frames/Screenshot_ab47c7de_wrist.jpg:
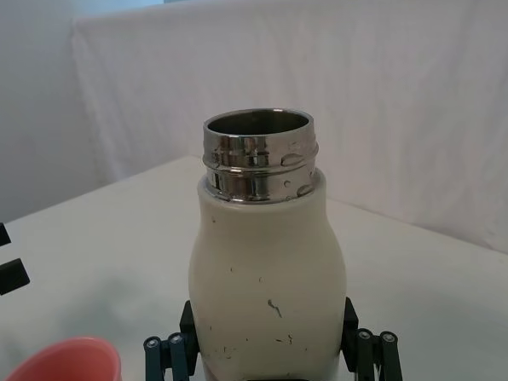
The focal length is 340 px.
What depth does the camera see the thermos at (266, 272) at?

The thermos at (266, 272) sits about 0.118 meters away.

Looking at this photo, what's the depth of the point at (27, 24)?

The point at (27, 24) sits about 0.777 meters away.

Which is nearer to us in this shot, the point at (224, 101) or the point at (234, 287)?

It's the point at (234, 287).

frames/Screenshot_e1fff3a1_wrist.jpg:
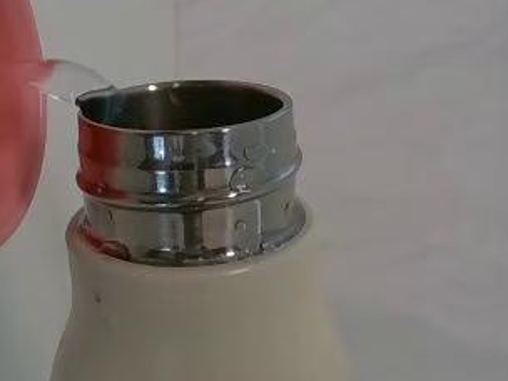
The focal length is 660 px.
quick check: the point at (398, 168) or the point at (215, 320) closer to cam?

The point at (215, 320) is closest.

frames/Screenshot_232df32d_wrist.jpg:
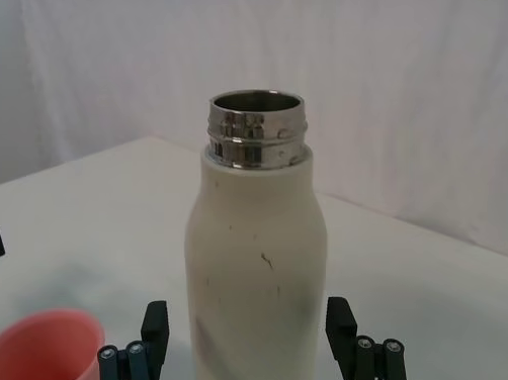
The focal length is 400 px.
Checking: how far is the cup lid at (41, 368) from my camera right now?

About 0.245 meters from the camera.

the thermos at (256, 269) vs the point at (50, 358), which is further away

My answer is the point at (50, 358).

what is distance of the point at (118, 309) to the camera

About 0.364 meters.

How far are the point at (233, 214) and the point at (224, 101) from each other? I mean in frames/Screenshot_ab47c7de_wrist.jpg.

approx 0.512 meters

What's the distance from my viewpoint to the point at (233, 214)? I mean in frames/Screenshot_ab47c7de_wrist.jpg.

The point at (233, 214) sits about 0.114 meters away.

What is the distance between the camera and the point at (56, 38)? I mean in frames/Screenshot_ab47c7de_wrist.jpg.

I'd say 0.826 meters.

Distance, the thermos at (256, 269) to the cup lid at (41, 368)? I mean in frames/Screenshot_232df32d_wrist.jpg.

roughly 0.186 meters

